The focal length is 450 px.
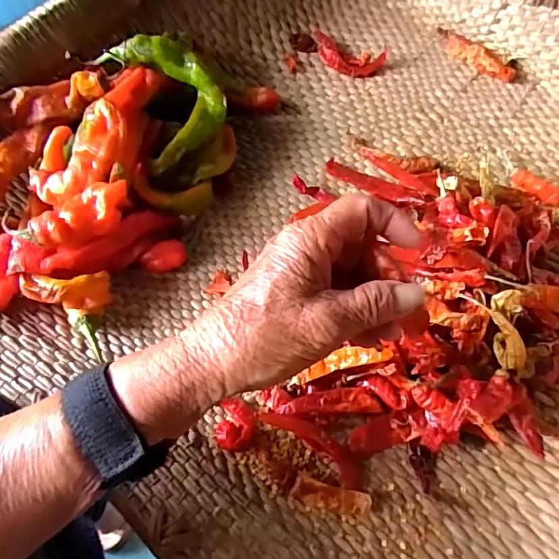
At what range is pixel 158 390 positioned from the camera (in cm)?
19.5

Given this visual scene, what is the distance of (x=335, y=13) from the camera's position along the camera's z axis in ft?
1.690

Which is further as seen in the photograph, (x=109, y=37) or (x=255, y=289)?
(x=109, y=37)

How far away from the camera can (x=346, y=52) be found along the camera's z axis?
492 mm

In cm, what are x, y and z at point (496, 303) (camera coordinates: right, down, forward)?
(14.9, 1.6, 30.9)

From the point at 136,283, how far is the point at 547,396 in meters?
0.329

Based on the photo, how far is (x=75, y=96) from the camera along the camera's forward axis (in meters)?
0.367

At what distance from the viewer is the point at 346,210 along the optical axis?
22.1 cm

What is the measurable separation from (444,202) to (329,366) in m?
0.162

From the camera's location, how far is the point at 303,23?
50.4cm

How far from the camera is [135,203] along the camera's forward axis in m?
0.345

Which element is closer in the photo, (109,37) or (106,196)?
(106,196)

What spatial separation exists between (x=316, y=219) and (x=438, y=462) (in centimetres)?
20.8

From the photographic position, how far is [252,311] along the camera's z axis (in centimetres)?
20.2

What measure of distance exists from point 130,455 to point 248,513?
13.5cm

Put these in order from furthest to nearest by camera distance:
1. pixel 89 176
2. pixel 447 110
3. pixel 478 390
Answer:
pixel 447 110 > pixel 89 176 > pixel 478 390

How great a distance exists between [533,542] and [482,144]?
0.342m

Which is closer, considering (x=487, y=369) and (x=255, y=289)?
(x=255, y=289)

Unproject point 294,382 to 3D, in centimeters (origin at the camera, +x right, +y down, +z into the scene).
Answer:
(1.1, 7.5, 32.6)

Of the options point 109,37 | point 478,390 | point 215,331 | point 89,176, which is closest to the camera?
point 215,331

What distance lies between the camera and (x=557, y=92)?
47.8cm

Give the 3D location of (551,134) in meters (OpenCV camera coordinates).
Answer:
(0.277, -0.148, 0.457)

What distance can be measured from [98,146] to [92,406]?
210mm
